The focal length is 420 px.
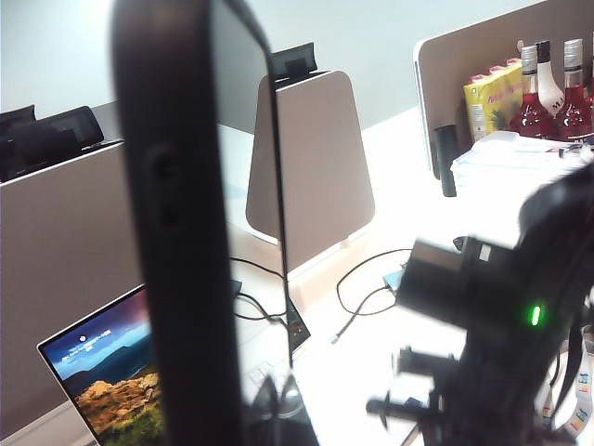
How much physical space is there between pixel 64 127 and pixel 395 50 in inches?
78.37

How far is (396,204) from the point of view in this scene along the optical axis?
1026 mm

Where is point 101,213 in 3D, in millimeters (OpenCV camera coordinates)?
(-286, -15, 596)

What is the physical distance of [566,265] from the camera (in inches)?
9.23

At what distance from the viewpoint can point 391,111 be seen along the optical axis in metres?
2.984

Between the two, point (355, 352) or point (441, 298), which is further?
point (355, 352)

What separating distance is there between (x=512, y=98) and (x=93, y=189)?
0.907 metres

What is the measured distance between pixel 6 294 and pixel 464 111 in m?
0.971

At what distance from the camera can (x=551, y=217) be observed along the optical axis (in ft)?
0.784

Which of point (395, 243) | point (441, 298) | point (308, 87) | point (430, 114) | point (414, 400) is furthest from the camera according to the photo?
point (430, 114)

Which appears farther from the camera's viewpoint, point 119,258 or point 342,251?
point 342,251

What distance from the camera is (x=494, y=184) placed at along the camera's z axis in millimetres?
808

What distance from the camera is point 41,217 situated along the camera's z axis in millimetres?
554

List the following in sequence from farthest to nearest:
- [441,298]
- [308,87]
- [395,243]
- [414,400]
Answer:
[395,243]
[308,87]
[414,400]
[441,298]

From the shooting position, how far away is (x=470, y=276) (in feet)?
0.863

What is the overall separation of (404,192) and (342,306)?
0.477 m

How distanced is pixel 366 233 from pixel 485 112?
38.8 centimetres

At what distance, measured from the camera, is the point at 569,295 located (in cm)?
24.0

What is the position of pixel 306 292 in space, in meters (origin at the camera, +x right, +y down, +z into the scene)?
(0.003, 0.125, 0.770)

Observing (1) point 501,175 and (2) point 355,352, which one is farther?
(1) point 501,175

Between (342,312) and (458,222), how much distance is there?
0.343 meters

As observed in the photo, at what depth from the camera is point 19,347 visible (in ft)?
1.844

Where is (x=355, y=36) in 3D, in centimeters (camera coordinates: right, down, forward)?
(34.5, -129.1, 291.6)
